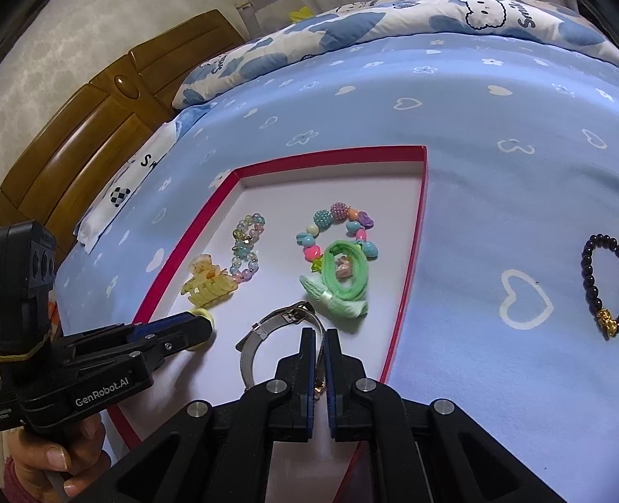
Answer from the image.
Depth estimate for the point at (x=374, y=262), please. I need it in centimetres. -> I'd estimate 15.9 cm.
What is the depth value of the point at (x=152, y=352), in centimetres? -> Close to 11.6 cm.
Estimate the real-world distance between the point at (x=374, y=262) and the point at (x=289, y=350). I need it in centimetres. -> Approximately 7.6 cm.
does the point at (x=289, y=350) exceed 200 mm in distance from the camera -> no
